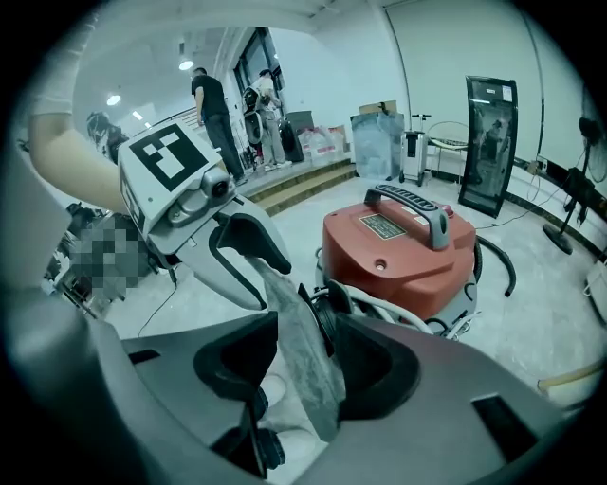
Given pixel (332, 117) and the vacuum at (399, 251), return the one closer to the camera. vacuum at (399, 251)
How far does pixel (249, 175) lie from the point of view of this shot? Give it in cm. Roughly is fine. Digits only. 213
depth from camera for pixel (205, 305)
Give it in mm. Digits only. 682
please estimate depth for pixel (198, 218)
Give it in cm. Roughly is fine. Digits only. 12
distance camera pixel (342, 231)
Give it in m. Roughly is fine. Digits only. 0.19
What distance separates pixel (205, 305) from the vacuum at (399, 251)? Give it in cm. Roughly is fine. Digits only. 94
